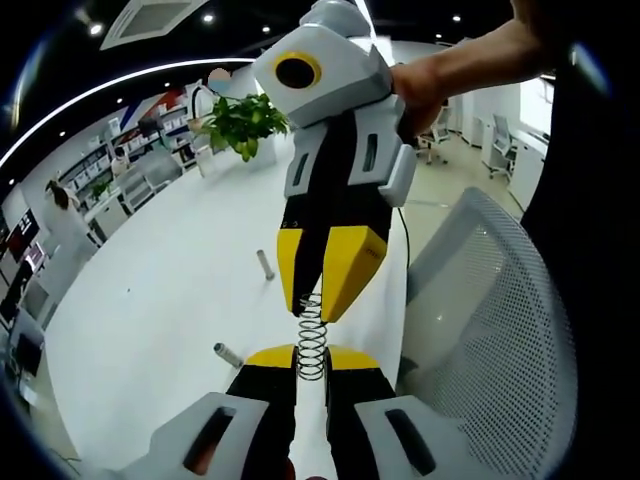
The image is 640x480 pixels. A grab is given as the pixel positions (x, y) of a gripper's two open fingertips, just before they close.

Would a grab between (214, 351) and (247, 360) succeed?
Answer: Yes

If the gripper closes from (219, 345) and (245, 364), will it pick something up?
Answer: Yes

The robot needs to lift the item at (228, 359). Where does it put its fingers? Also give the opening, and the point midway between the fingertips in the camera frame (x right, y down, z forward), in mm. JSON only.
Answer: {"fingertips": [[218, 372], [242, 342]], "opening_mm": 52, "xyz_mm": [-104, 133, 223]}

